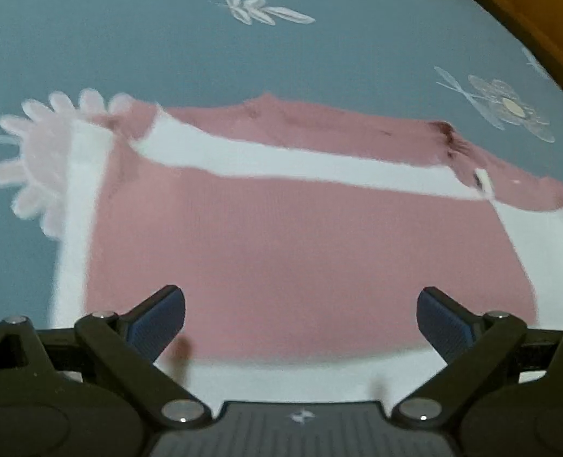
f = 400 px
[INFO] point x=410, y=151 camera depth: 34.5cm
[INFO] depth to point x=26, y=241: 19.9cm
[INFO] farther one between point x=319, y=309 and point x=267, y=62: Point x=267, y=62
